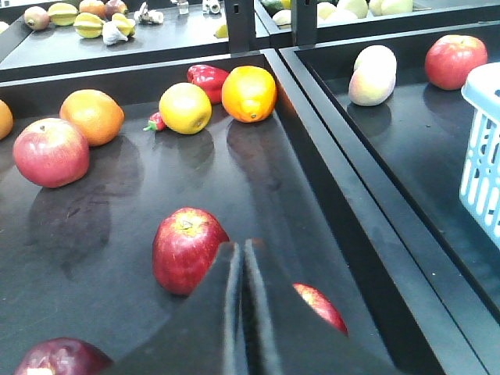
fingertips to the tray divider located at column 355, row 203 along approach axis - 230 mm
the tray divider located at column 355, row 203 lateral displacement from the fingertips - right 115 mm
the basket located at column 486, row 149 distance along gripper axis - 257 mm
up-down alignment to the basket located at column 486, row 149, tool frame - down 49 mm
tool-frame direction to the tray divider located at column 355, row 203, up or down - down
